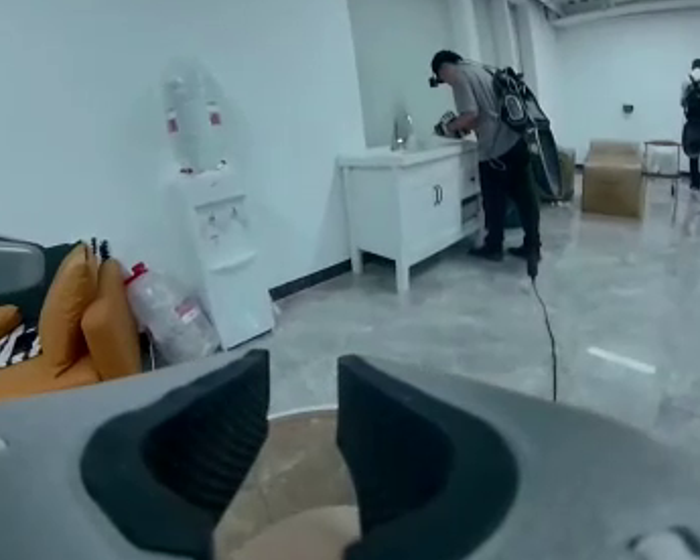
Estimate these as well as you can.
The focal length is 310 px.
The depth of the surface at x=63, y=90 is 0.82 m.
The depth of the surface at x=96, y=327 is 0.76 m.
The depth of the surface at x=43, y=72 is 0.72 m.
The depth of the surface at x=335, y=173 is 1.87 m.
